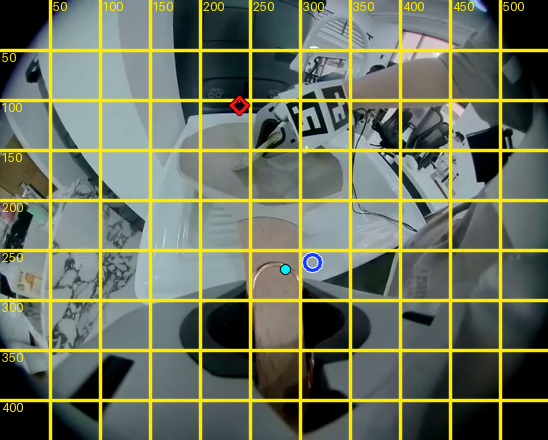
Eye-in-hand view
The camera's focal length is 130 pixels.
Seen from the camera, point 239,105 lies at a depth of 40 centimeters.
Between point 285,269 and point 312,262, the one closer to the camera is point 285,269.
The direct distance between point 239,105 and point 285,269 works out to 58 centimeters.
